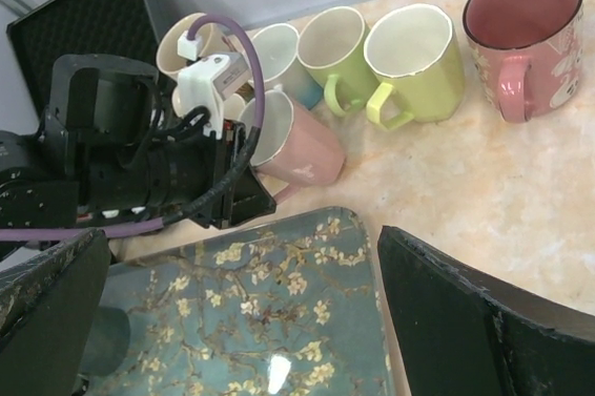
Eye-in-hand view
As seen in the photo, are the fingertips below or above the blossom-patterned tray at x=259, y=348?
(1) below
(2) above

2

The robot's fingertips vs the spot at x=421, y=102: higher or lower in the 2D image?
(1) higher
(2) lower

2

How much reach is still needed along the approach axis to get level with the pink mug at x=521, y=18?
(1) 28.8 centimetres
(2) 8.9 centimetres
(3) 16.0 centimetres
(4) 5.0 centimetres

1

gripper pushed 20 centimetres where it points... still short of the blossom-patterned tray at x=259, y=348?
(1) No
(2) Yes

1

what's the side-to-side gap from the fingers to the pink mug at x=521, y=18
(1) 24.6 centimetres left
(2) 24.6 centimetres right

2

